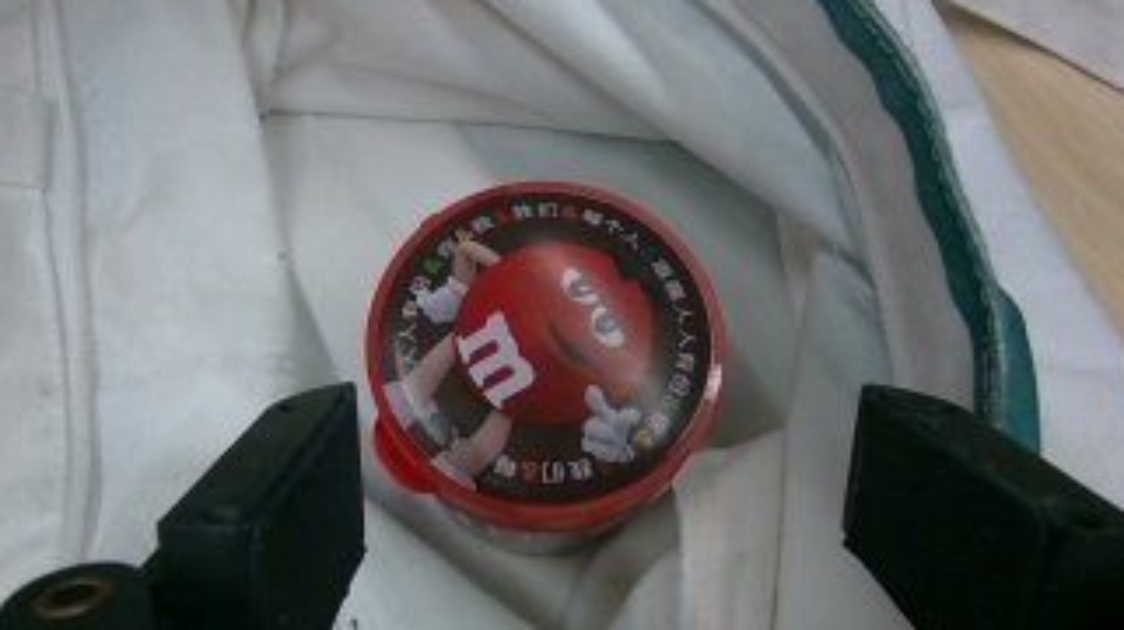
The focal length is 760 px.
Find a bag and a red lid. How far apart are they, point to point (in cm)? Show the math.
Bag: pixel (180, 134), depth ~ 20.6 cm
Red lid: pixel (547, 334), depth ~ 13.3 cm
Difference in the image plane ~ 11.5 cm
Depth difference = 20.6 - 13.3 = 7.3 cm
Distance = sqrt(difference in the image plane**2 + depth difference**2) = sqrt(11.5**2 + 7.3**2) = 13.6 cm
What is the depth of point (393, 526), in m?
0.173
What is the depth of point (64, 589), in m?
0.065
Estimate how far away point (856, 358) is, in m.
0.164
